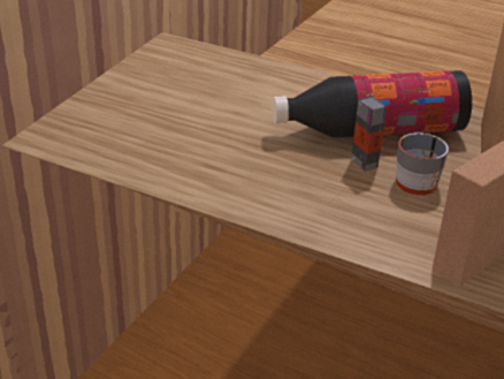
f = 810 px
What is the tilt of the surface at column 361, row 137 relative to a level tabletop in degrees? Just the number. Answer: 90
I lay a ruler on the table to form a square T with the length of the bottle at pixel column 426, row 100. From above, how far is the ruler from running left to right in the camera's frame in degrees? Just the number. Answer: 80
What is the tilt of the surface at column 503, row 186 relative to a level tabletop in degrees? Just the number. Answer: 90
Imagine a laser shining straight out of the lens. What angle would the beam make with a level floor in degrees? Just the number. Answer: 35
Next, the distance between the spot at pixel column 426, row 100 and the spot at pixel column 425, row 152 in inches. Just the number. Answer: 3
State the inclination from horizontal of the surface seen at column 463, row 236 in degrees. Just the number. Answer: 90
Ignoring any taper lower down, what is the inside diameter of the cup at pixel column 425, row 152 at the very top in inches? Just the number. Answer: 2
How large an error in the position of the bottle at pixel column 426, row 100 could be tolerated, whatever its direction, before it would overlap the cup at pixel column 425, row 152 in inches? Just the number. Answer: 2
